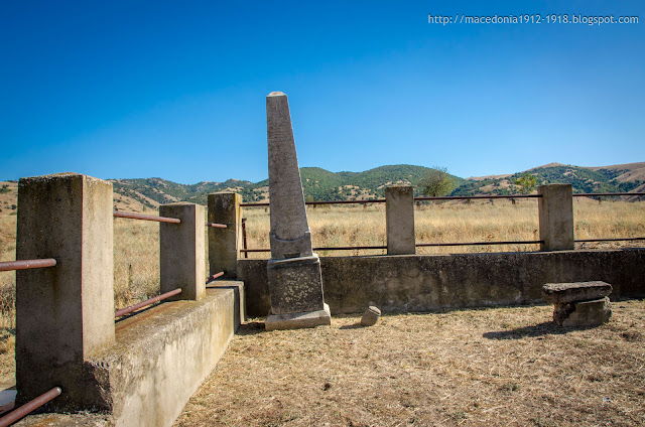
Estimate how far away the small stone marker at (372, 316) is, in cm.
550.8
